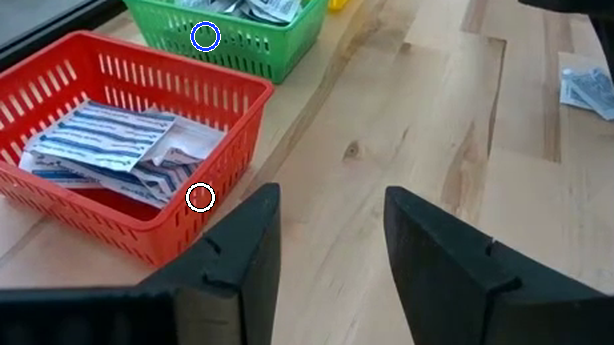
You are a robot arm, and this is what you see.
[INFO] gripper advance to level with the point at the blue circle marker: 235 mm
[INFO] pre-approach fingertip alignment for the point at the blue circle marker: left by 80 mm, up by 9 mm
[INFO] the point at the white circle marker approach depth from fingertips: 94 mm
